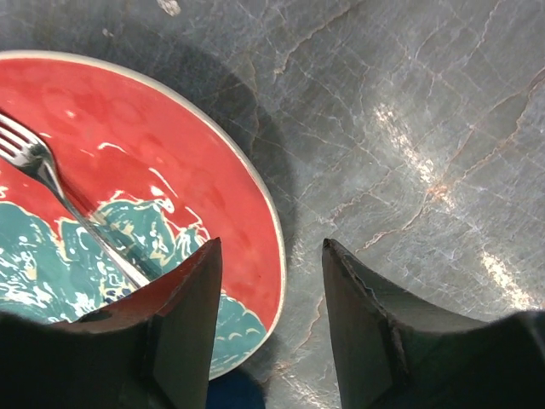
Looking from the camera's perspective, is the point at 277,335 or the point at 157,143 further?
the point at 277,335

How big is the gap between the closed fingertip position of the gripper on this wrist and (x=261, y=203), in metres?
0.031

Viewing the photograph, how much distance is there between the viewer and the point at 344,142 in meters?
0.186

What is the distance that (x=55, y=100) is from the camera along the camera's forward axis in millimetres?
168

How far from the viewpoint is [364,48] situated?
16.6 centimetres

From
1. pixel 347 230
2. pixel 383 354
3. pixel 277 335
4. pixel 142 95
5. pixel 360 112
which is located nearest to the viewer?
pixel 383 354

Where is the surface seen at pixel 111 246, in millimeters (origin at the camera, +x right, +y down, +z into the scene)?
(-91, 24, 208)

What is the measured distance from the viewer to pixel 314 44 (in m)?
0.168

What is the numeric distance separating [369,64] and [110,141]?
0.128m

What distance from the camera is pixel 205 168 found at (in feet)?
0.573

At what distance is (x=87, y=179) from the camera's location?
19.3 centimetres

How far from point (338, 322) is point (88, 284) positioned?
17.7 cm

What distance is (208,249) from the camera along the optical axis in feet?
0.417

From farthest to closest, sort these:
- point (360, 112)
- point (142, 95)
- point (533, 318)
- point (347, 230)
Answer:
point (347, 230), point (360, 112), point (142, 95), point (533, 318)

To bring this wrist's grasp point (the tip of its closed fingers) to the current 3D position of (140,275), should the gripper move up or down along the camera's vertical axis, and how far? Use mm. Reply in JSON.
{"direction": "down", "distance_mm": 24}

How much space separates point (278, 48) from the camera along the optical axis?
17.1 centimetres

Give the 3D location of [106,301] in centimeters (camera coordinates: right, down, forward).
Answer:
(-10.3, 6.0, 22.9)

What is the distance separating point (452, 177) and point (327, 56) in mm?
88

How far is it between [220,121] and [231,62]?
0.030 metres

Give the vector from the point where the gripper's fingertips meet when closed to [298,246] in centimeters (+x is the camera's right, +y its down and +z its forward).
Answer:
(1.6, 0.8, 6.8)

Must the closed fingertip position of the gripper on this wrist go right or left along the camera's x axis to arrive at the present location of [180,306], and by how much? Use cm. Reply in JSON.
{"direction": "left", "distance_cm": 2.0}

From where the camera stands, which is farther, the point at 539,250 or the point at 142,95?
the point at 539,250

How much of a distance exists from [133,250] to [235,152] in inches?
3.61

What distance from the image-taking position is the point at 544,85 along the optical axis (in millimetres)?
163

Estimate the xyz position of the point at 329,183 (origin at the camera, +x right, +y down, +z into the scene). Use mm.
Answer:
(30, -11, 197)

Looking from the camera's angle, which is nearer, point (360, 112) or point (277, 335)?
point (360, 112)
